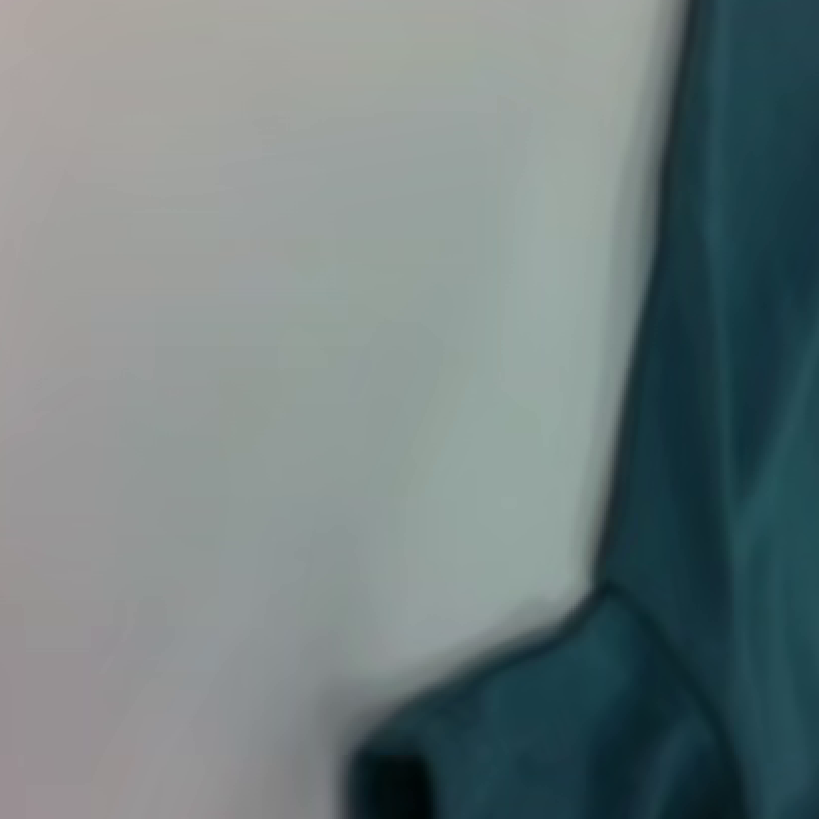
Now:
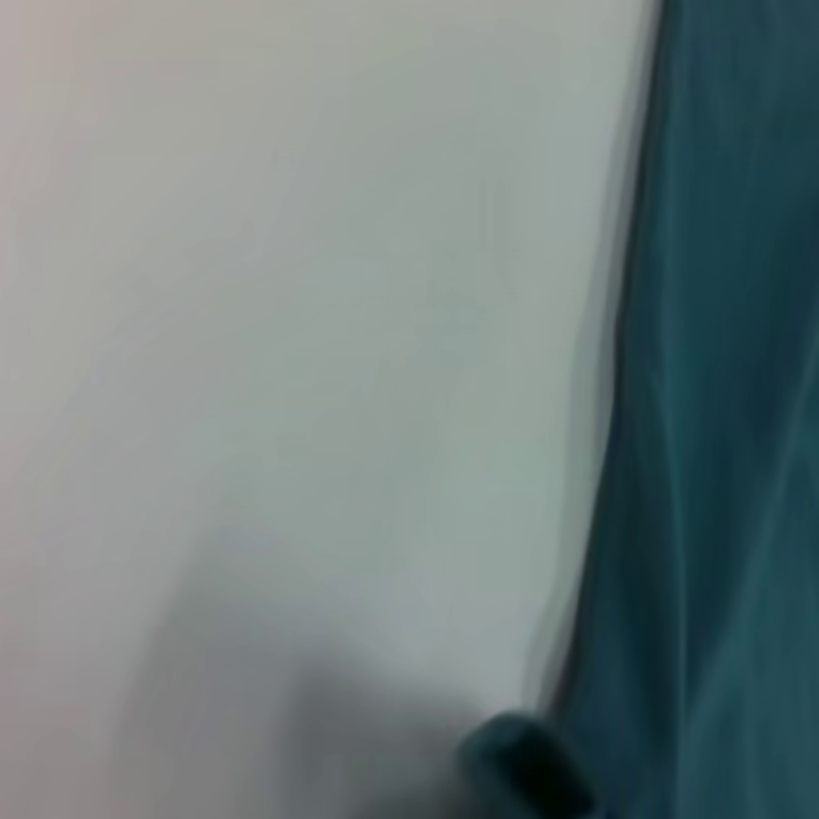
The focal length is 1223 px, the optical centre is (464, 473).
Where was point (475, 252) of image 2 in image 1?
[540, 61]
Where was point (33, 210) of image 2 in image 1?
out of view
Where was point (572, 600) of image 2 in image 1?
[620, 427]
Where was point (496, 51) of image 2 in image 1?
out of view
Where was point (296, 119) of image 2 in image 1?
out of view
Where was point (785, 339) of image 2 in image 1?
out of view
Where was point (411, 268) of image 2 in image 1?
[479, 66]
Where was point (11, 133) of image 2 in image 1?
out of view
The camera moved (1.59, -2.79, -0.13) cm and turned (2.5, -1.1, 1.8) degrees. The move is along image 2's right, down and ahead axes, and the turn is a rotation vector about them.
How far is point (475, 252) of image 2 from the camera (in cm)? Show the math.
In image 1: (540, 61)
Lens distortion: small
Corrected for the turn = (540, 61) rotated by (-2.5, 1.1, -1.8) degrees = (550, 117)
Parallax in y = 117 - 252 = -135 px
Pixels from centre = 117 - 473 = -356 px
Depth = (focal length · move down - pixels from centre · move ahead) / parallax = (1223 · (-2.79) - (-356) · (-0.13)) / (-135) = (-3412.17 - 46.28) / (-135) = -3458.45 / (-135) = 25.6 cm
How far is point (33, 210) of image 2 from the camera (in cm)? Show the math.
In image 1: out of view, so can't triangulate
Estimated depth ≈ 18.0 cm
